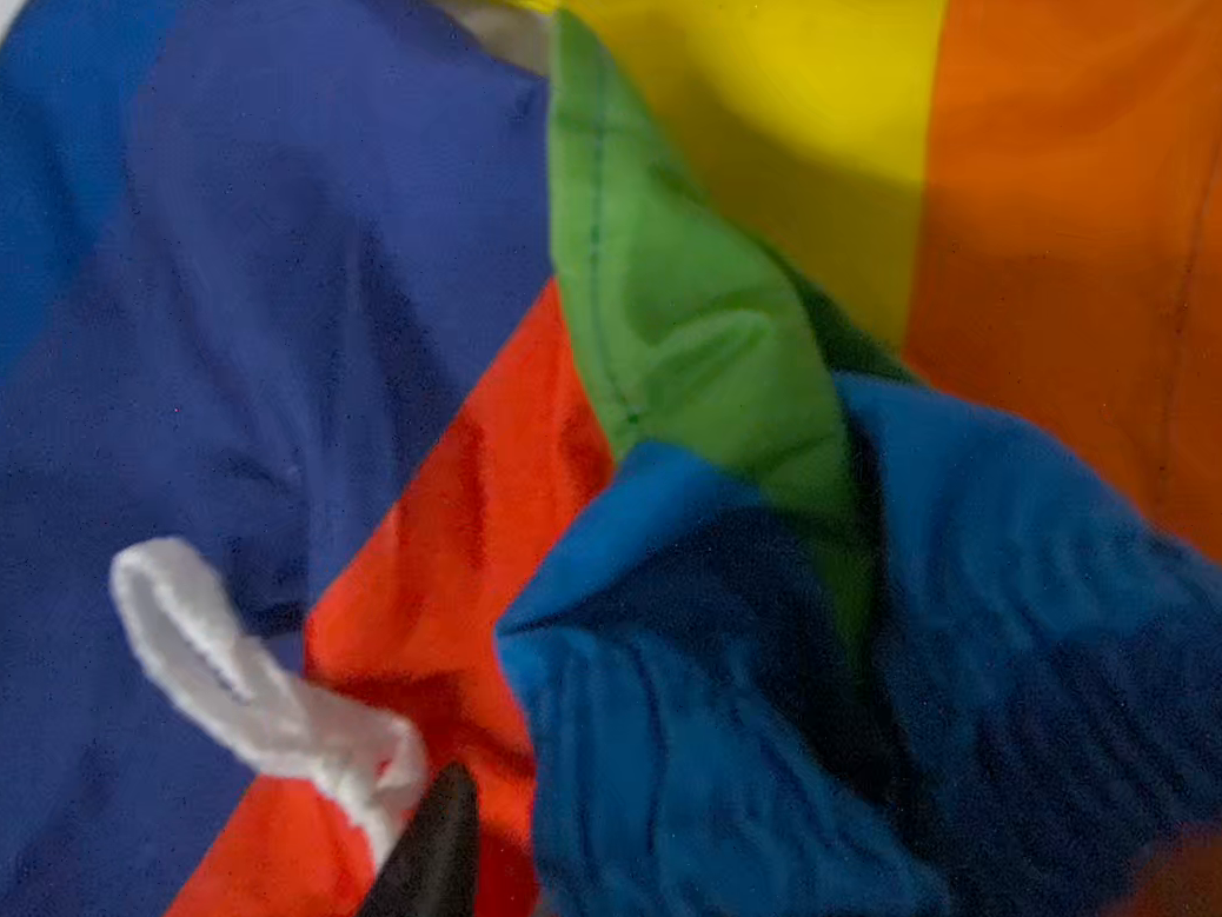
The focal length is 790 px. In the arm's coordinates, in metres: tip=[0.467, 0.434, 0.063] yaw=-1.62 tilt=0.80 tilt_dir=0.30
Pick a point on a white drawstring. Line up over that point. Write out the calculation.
White drawstring: at (236, 679)
Going straight down, the gripper lands at: (596, 799)
Offset right in the image: about -0.054 m
Offset up in the image: about 0.010 m
Image right, in the arm's axes = (cos(yaw), sin(yaw)) = (cos(-1.62), sin(-1.62)) = (-0.049, -0.999)
Image up, in the arm's axes = (-sin(yaw), cos(yaw)) = (0.999, -0.049)
Move = offset right * image right + offset up * image up = -0.054 * (-0.049, -0.999) + 0.010 * (0.999, -0.049) = (0.013, 0.053) m
Goal = tip + move = (0.467, 0.434) + (0.013, 0.053) = (0.480, 0.487) m
Distance to move = sqrt(0.013^2 + 0.053^2) = 0.055 m
Lined up before moving (within 0.02 m)? 0.055 >= 0.02, so no
